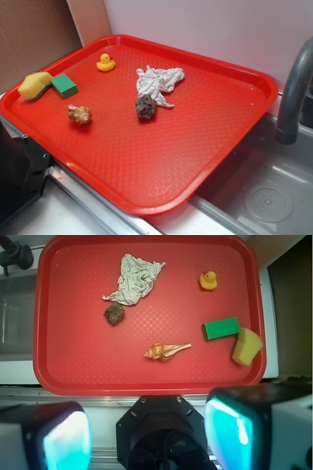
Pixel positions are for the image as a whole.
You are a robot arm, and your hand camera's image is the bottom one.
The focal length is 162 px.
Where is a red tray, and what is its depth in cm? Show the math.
Pixel: (73, 358)
Opposite edges: (34, 315), (262, 315)
Apparent size = 262 - 34 = 228 px
Actual size: about 40.3 cm
Depth = focal length * actual size / apparent size = 162 * 40.3 / 228 = 28.6 cm
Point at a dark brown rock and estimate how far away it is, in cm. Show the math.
Pixel: (114, 313)
Opposite edges: (107, 321), (121, 306)
Apparent size = sqrt((121 - 107)^2 + (321 - 306)^2) = 21 px
Actual size: about 3.6 cm
Depth = focal length * actual size / apparent size = 162 * 3.6 / 21 = 27.8 cm
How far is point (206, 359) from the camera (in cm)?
28.6
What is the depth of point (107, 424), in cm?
27.3
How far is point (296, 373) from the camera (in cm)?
26.2
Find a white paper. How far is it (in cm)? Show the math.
Pixel: (134, 278)
Opposite edges: (123, 304), (144, 261)
Apparent size = sqrt((144 - 123)^2 + (304 - 261)^2) = 48 px
Actual size: about 8.9 cm
Depth = focal length * actual size / apparent size = 162 * 8.9 / 48 = 30.0 cm
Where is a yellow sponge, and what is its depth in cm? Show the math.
Pixel: (246, 346)
Opposite edges: (242, 365), (253, 331)
Apparent size = sqrt((253 - 242)^2 + (365 - 331)^2) = 36 px
Actual size: about 6.2 cm
Depth = focal length * actual size / apparent size = 162 * 6.2 / 36 = 27.9 cm
